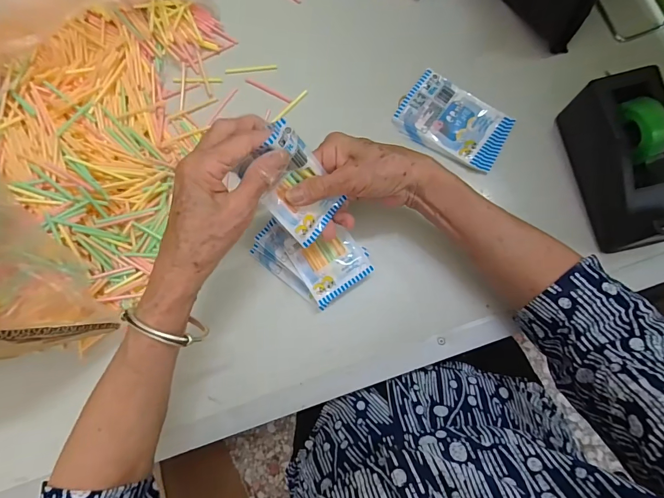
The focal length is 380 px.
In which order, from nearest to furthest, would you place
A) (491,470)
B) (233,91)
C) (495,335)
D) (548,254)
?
(491,470) → (548,254) → (495,335) → (233,91)

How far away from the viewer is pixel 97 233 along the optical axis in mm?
407

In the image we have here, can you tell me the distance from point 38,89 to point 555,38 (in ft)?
1.837

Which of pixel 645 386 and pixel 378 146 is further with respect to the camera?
pixel 378 146

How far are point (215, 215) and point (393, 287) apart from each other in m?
0.212

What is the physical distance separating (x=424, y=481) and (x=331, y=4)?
0.523 metres

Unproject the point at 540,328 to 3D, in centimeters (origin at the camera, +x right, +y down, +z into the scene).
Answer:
(17.7, 6.8, 31.7)

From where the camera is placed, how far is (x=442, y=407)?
38.0 cm

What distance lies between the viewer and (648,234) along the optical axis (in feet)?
1.038

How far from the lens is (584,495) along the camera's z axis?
0.734 feet

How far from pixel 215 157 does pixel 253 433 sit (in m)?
0.936

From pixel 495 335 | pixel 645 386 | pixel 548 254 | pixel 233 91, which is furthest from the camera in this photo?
pixel 233 91

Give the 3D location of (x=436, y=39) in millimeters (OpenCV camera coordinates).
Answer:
(126, -252, 450)

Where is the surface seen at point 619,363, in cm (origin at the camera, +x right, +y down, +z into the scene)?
(20.2, 8.1, 26.1)

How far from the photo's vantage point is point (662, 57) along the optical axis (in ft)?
1.240

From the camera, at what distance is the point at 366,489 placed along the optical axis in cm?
29.9

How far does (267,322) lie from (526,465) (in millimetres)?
258

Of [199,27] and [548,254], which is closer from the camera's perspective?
[548,254]

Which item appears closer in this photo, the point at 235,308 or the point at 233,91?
the point at 235,308

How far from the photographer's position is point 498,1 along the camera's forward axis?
416 mm

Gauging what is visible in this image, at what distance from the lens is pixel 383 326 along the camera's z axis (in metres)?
0.396

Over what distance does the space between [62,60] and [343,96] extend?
1.117ft

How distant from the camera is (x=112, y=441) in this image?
0.872 feet
